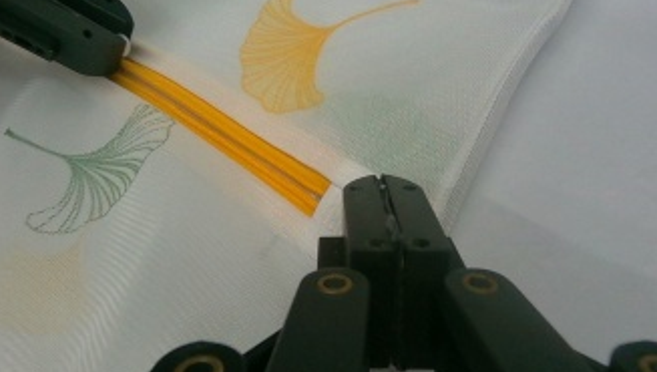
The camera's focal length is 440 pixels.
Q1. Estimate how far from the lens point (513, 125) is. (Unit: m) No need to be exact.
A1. Depth: 0.11 m.

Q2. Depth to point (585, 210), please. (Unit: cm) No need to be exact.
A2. Around 10 cm.

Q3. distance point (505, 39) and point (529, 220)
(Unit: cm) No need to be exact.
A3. It comes to 5 cm.

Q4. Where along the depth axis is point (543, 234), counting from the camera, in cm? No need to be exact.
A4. The camera is 10 cm from point (543, 234).

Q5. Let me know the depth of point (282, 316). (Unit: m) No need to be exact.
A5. The camera is 0.09 m from point (282, 316).

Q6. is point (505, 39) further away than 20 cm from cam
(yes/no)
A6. No.

